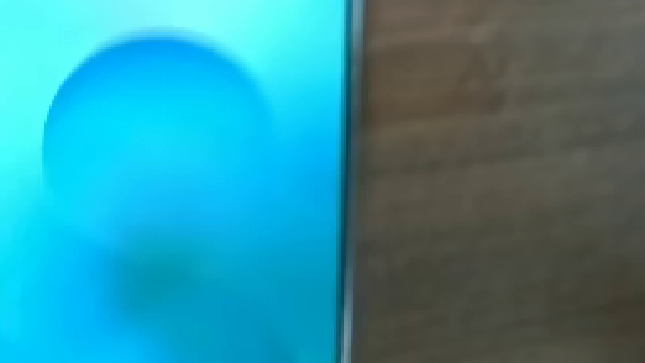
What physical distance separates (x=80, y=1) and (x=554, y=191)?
10.5 centimetres

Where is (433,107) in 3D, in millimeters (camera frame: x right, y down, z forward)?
(22, -15, 161)

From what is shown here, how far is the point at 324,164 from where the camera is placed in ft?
0.495

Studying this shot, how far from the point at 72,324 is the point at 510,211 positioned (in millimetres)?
91

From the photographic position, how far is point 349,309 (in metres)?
0.169

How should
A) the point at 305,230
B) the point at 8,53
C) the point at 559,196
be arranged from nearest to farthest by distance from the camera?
the point at 8,53 < the point at 305,230 < the point at 559,196

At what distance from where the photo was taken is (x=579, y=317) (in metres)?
0.185

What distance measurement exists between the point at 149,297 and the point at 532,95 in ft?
0.284

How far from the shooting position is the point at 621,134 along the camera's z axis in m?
0.174

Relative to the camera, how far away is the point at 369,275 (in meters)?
0.169

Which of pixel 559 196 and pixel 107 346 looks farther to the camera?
pixel 559 196

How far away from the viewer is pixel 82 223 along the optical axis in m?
0.143

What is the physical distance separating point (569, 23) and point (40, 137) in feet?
0.346

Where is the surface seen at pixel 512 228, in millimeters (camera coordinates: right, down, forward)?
(40, 10, 174)

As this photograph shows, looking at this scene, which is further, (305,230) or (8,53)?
(305,230)

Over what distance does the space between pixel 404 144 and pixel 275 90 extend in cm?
3.2

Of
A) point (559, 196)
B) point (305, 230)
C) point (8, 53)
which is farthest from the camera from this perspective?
point (559, 196)

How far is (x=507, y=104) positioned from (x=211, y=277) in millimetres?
69

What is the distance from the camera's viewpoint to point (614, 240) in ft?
0.593

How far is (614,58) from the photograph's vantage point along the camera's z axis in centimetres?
16.8

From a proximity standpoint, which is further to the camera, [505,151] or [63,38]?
[505,151]

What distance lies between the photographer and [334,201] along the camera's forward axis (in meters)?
0.154

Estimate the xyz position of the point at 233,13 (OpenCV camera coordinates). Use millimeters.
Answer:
(-16, -30, 139)
